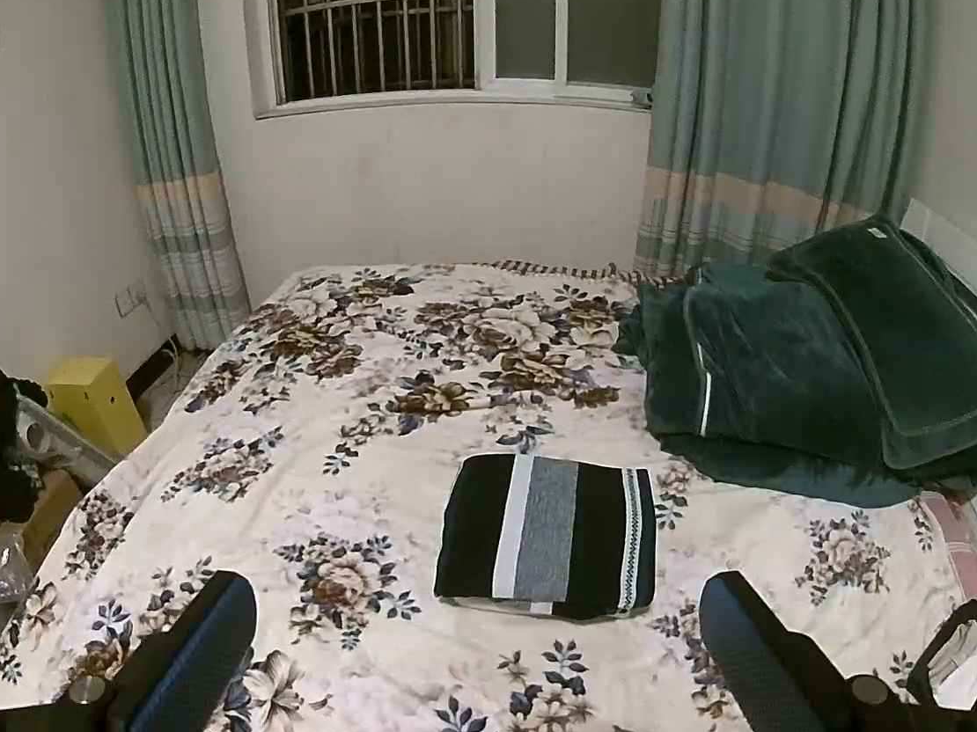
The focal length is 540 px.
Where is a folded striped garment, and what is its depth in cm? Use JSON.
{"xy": [548, 539], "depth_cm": 68.0}
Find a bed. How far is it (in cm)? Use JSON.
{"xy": [384, 700], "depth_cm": 58.8}
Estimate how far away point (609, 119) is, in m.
1.352
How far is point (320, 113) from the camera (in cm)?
147.0
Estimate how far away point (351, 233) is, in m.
1.699
